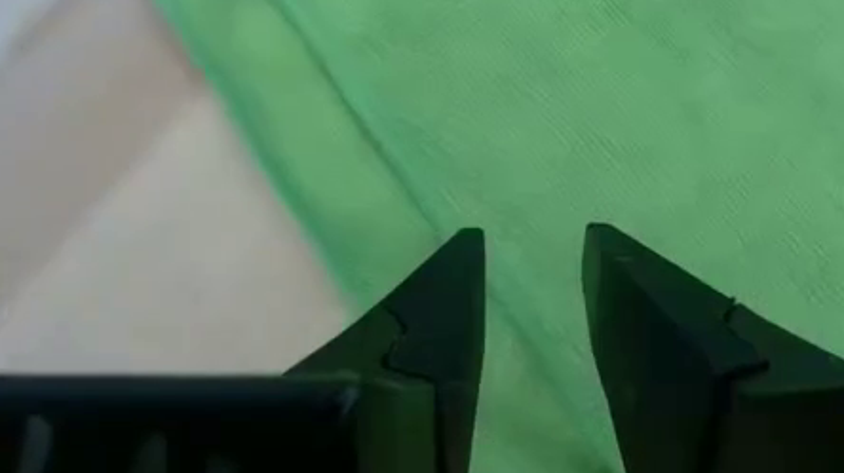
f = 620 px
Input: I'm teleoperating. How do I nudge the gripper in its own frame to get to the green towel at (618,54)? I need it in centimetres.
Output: right by 2.9 centimetres; up by 2.5 centimetres; forward by 6.3 centimetres
